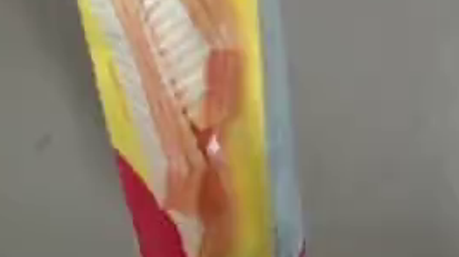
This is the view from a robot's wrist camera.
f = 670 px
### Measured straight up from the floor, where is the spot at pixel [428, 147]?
About 0 mm

